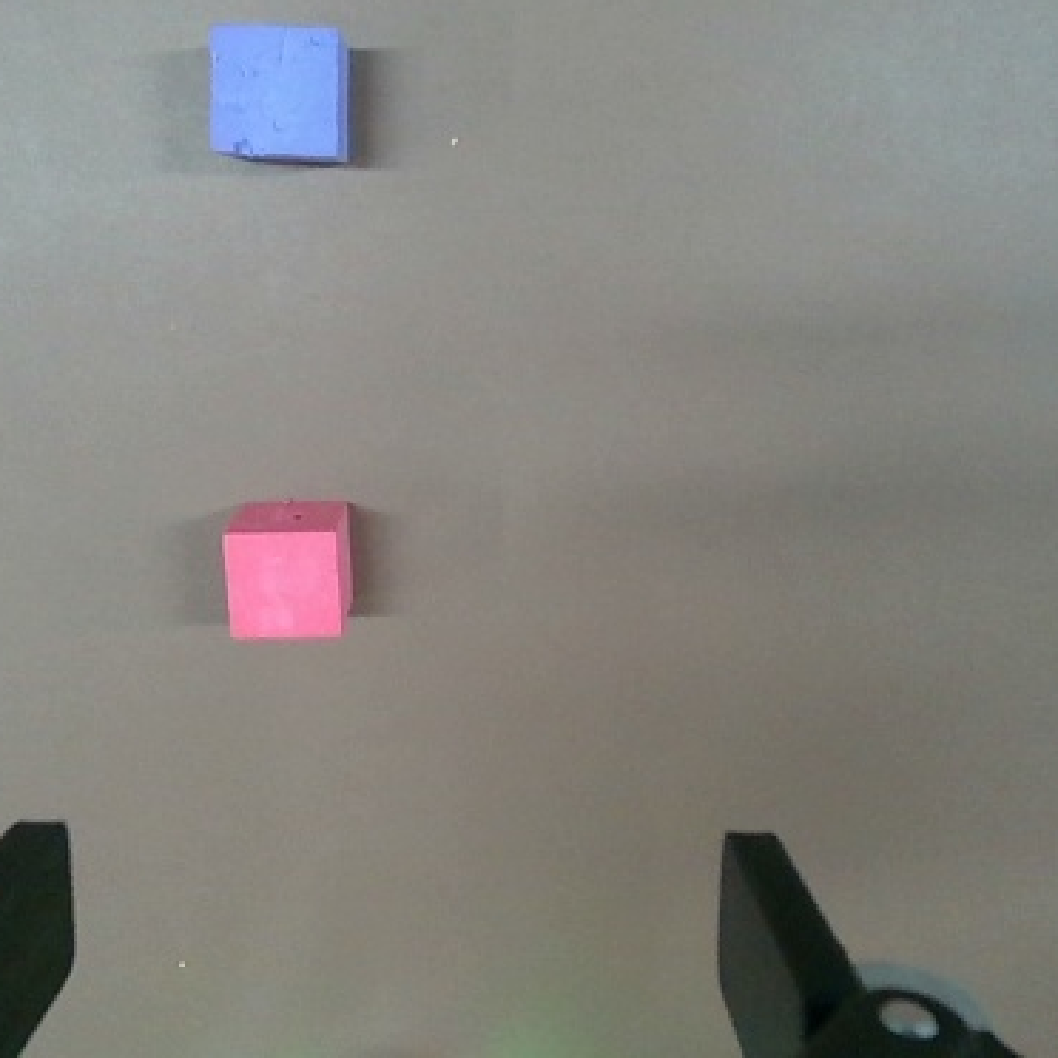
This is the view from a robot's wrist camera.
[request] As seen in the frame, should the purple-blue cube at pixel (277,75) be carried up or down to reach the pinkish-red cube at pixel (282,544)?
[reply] Down.
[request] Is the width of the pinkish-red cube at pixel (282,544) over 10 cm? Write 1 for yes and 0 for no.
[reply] 0
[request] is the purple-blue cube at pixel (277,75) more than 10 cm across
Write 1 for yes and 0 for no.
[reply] 0
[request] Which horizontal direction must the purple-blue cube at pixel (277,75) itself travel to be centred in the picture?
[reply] Right.
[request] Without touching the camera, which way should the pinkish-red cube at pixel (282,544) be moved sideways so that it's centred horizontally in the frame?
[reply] Right.
